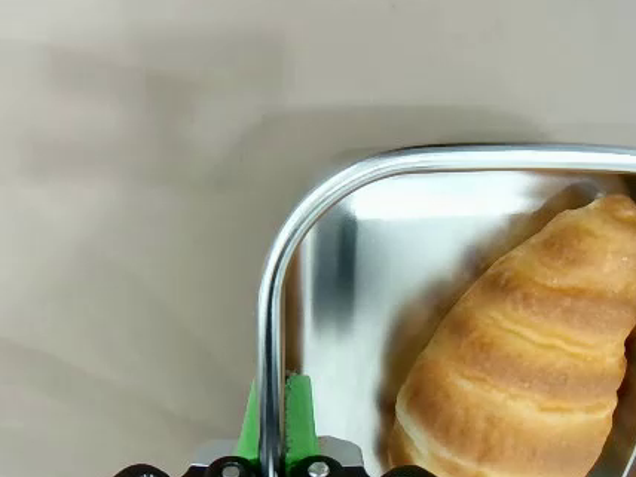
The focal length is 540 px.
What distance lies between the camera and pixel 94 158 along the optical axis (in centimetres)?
17.2

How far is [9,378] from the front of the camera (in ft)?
0.612

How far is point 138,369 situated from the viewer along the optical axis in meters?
0.191

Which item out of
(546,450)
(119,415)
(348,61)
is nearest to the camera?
(546,450)

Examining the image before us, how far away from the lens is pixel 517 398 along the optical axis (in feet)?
0.507

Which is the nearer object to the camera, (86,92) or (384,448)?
(86,92)

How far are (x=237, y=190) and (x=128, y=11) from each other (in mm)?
72

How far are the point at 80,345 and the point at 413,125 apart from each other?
0.145 metres

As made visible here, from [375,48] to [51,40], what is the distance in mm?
110

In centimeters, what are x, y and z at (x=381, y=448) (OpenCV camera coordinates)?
(2.6, 8.1, 19.7)

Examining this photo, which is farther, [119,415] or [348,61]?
[119,415]

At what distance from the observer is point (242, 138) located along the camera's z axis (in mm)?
176

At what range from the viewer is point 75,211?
17.5cm

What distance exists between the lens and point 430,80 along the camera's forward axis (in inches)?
6.97

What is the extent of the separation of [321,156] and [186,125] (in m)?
0.046

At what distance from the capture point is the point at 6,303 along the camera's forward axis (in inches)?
7.07

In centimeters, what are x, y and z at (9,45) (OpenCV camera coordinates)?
(-10.6, -7.0, 15.9)
